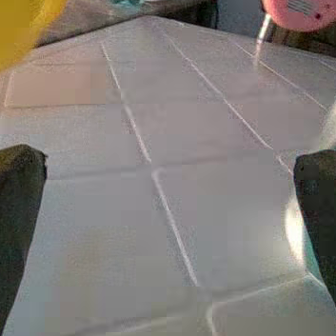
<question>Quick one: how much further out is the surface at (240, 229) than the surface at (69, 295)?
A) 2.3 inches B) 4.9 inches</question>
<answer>A)</answer>
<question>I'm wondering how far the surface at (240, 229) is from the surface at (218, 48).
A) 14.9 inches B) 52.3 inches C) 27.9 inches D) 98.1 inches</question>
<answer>A)</answer>
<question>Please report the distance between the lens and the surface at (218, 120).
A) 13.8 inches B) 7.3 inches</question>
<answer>A)</answer>
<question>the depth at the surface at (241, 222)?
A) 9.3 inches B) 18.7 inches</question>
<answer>A)</answer>
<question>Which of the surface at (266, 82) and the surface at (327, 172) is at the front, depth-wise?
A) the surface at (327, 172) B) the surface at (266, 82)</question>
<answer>A)</answer>
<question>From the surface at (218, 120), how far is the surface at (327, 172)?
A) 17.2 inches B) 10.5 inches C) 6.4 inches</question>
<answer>B)</answer>
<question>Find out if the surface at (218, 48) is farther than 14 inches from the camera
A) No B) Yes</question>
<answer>B)</answer>
